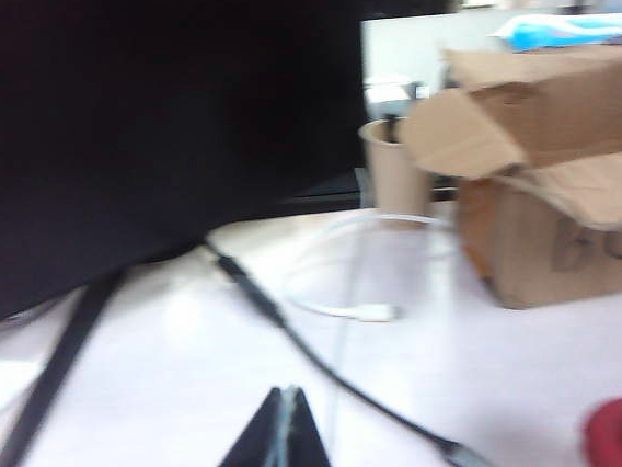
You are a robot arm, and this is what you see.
What is the distance between the camera and the box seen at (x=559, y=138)? No need to be exact. Answer in a sentence.
=> The distance between the lens and the box is 41 cm.
teleop check: sideways distance from claw to the box? No need to be exact. Answer in a sentence.
=> Laterally, the box lies away from the gripper tips by 19 cm right.
